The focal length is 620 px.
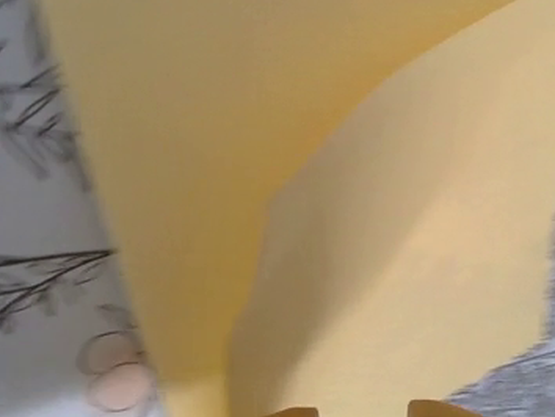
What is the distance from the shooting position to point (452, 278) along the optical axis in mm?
133

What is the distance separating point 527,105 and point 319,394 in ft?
0.242

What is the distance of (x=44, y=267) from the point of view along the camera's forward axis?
0.091 meters

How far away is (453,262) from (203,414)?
0.060 m

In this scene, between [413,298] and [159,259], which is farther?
[413,298]

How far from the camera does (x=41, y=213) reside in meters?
0.088

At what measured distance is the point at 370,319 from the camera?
0.413 ft

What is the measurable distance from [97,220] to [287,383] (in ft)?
0.173

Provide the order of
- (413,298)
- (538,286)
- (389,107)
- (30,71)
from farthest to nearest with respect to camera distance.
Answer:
1. (538,286)
2. (413,298)
3. (389,107)
4. (30,71)

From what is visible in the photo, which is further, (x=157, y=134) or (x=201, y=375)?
(x=201, y=375)

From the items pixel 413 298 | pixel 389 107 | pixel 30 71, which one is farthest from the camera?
pixel 413 298

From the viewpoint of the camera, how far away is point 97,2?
80mm

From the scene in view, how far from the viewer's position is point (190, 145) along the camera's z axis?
0.306 ft

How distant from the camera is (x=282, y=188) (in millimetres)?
104

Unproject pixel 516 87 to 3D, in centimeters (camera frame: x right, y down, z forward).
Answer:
(4.8, -2.5, 12.0)

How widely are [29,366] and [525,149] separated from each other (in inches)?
4.02

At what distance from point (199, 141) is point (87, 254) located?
23 millimetres

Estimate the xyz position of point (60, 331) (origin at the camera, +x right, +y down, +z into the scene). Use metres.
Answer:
(-0.032, 0.018, 0.096)

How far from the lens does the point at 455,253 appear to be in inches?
5.13

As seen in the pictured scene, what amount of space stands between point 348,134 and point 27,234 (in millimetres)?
52

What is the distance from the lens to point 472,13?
10.7 cm

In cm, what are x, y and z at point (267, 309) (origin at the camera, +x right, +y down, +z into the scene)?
(-0.2, 1.8, 11.3)

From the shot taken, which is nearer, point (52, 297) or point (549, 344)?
point (52, 297)
